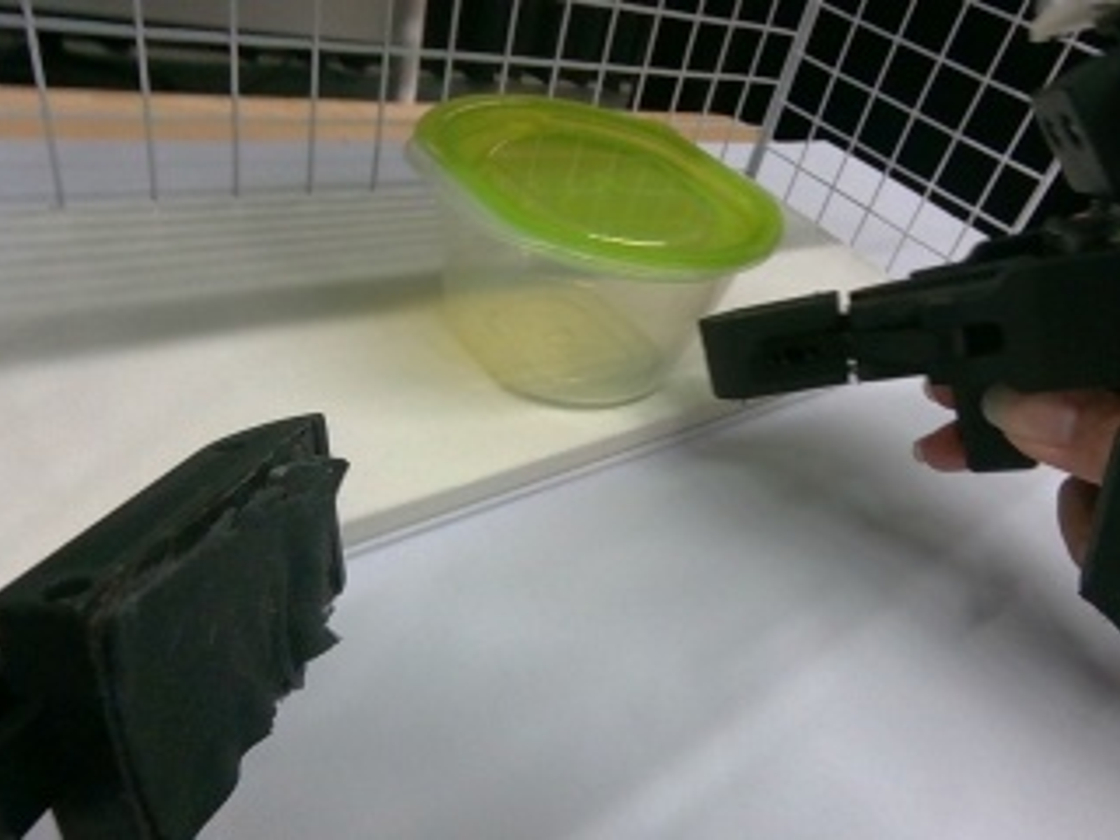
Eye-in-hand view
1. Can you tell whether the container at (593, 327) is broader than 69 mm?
yes
